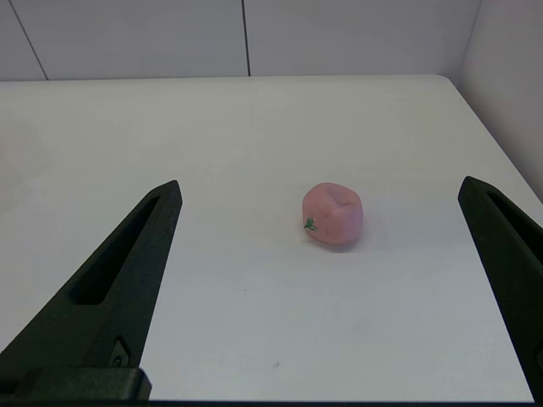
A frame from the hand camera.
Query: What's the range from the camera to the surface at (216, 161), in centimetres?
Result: Roughly 47.9 centimetres.
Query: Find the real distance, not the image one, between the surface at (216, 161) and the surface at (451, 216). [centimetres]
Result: Roughly 29.1 centimetres.
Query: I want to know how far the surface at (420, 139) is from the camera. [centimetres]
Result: Its depth is about 52.3 centimetres.
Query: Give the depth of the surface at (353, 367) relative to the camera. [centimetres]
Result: Depth: 28.7 centimetres.
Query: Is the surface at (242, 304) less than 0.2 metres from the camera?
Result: Nope
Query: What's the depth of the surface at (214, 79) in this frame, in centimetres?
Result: 65.7 centimetres.
